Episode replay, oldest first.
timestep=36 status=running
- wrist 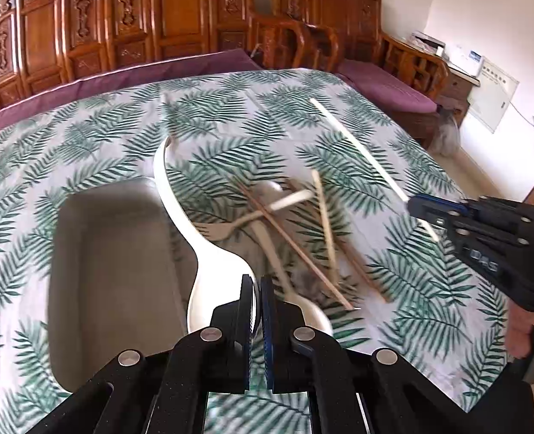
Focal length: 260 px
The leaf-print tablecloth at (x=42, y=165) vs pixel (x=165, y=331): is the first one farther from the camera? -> yes
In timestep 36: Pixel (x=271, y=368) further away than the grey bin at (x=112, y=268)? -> no
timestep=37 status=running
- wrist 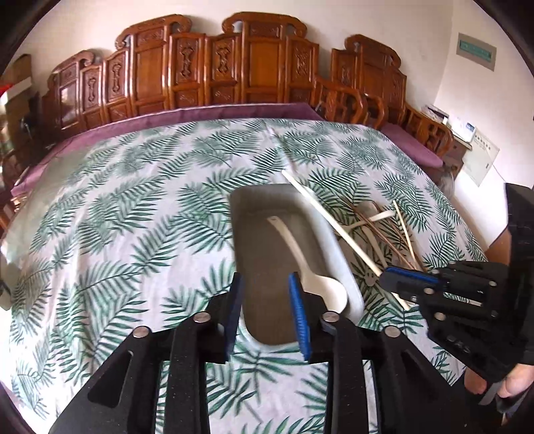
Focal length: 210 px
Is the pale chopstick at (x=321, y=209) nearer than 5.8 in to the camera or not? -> no
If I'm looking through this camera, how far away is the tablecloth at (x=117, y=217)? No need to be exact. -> about 12 in
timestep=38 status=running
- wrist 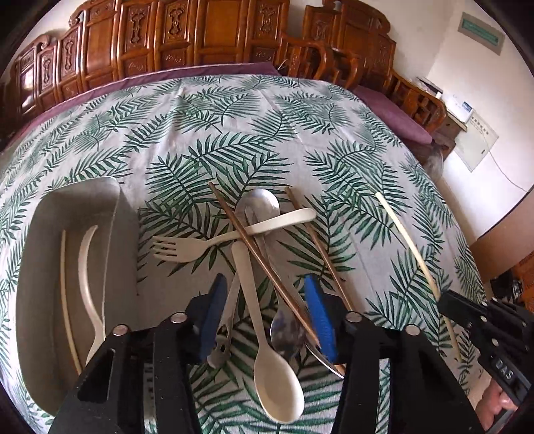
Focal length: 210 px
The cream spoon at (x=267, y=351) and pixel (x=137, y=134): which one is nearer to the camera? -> the cream spoon at (x=267, y=351)
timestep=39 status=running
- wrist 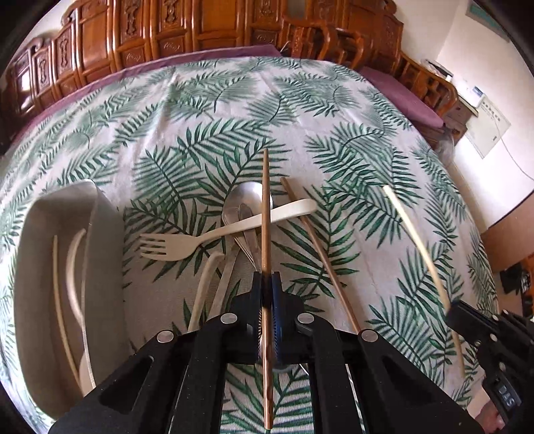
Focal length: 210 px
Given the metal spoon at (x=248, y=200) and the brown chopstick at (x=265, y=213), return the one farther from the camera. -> the metal spoon
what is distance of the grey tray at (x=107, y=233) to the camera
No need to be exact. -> about 5 in
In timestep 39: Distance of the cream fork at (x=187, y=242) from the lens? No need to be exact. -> about 6 in
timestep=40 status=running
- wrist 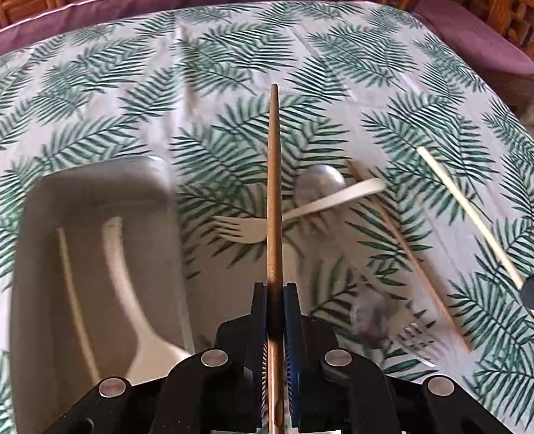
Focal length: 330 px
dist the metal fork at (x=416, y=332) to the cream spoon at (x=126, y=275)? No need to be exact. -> about 9 in
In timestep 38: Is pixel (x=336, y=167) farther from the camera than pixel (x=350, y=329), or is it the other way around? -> pixel (x=336, y=167)
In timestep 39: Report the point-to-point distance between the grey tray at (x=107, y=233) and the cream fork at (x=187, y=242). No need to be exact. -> about 3 in
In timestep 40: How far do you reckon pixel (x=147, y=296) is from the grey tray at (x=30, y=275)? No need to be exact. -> about 4 in
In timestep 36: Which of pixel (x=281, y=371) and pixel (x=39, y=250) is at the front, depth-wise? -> pixel (x=281, y=371)
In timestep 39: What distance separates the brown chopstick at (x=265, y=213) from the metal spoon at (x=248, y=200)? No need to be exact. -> about 1 in
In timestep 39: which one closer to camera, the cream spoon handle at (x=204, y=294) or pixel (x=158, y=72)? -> the cream spoon handle at (x=204, y=294)
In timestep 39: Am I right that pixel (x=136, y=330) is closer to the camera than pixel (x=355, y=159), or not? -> yes
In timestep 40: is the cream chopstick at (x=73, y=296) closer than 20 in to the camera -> yes
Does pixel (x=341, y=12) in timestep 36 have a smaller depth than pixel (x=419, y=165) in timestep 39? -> no
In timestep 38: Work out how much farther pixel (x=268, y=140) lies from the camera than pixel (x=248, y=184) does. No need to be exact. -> about 2 in
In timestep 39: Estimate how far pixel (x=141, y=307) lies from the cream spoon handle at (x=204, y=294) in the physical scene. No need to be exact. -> about 2 in
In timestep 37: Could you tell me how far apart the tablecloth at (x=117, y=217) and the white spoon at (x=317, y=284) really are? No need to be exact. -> about 13 in
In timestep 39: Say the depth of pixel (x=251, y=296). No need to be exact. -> about 4 in
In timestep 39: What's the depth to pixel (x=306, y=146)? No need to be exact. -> about 9 in
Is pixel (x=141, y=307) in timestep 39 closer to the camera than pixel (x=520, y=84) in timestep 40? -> yes
